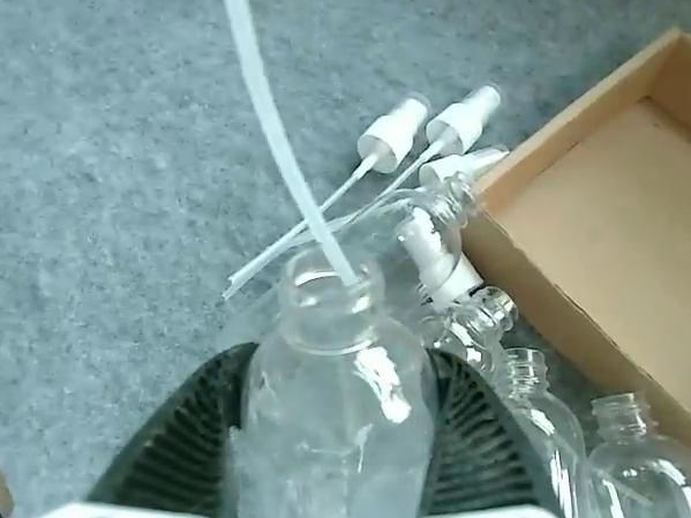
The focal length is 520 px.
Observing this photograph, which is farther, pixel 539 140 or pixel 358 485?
pixel 539 140

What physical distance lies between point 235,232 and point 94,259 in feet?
0.203

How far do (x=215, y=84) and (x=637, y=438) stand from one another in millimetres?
249

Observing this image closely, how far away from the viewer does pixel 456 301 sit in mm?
214

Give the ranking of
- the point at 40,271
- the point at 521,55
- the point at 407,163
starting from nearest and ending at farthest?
the point at 40,271 < the point at 407,163 < the point at 521,55

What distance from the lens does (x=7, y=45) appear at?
281 mm

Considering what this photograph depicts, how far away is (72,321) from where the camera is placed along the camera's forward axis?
220 millimetres

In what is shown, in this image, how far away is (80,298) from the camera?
22.4 centimetres

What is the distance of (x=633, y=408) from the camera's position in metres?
0.186

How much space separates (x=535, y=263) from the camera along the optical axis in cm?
19.8

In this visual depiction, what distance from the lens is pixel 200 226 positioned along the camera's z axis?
9.46 inches

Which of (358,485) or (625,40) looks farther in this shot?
(625,40)

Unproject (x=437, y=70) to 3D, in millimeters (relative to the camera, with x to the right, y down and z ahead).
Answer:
(51, -103, 285)

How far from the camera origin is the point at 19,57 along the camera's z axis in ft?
0.910

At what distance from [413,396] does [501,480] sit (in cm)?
3.1

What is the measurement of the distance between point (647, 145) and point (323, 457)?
0.243 metres

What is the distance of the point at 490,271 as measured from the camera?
22.6 centimetres

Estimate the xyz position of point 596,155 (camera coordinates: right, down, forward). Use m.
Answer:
(0.128, -0.053, 0.264)

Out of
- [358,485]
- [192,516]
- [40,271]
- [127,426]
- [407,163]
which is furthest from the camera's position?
[407,163]

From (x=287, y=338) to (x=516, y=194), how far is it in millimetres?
167

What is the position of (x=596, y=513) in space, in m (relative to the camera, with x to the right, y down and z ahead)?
(0.092, 0.094, 0.190)

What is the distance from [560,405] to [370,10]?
0.234m

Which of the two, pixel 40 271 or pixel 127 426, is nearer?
pixel 127 426
